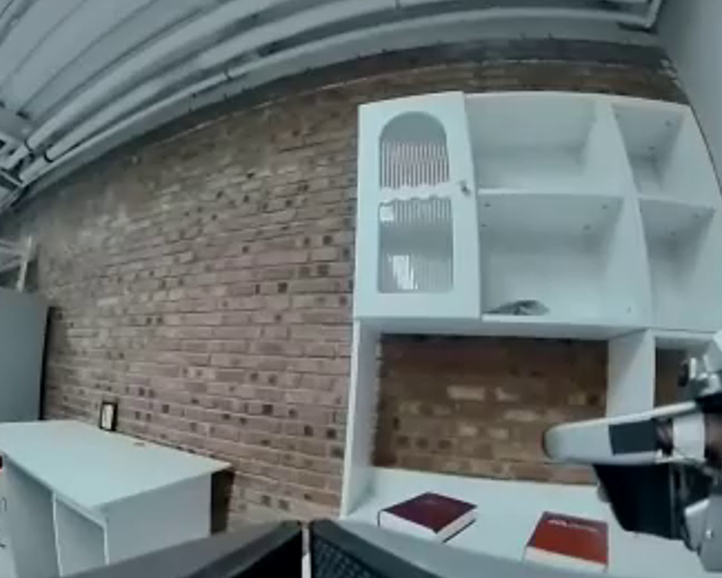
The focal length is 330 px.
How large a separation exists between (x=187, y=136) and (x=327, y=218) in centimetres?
102.7

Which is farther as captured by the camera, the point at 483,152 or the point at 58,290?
the point at 58,290

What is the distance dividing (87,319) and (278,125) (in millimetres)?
1466

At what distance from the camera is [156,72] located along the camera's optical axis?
144.1 cm

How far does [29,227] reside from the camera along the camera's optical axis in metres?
1.98

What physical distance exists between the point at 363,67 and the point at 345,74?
83mm

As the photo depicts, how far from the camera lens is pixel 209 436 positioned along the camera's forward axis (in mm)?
1160

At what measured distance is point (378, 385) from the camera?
1.07 meters

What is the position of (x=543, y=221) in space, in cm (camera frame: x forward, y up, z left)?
(92.9, 19.9, -51.0)

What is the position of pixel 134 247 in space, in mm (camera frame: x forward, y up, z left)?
(1523, 257, 1163)

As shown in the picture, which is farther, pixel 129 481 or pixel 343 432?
pixel 343 432

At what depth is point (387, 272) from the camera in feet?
2.75

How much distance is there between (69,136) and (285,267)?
1.79 meters

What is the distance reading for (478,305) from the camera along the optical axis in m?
0.76

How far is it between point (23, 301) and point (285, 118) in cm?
185.1

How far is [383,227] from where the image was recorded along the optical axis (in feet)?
2.85

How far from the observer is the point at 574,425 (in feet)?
0.69

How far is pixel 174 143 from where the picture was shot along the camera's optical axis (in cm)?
163.3

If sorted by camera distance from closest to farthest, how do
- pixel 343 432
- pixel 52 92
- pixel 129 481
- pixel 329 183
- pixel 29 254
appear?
1. pixel 129 481
2. pixel 343 432
3. pixel 329 183
4. pixel 52 92
5. pixel 29 254

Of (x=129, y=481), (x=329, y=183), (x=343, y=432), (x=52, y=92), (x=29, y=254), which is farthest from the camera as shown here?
(x=29, y=254)

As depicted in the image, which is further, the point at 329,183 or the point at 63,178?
the point at 63,178

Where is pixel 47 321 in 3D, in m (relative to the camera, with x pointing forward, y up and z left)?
(1.628, -0.130, 2.036)

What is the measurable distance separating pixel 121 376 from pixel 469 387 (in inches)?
61.36
